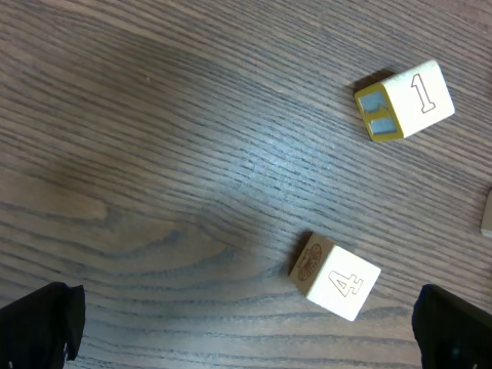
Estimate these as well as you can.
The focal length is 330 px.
gripper to the pale block seen at column 333, row 277: go left or go right?
A) right
B) left
Answer: A)
The pale block seen at column 333, row 277 — how far ahead of the fingertips along the approach axis?
A) 3.9 centimetres
B) 5.5 centimetres
C) 2.8 centimetres
Answer: B)
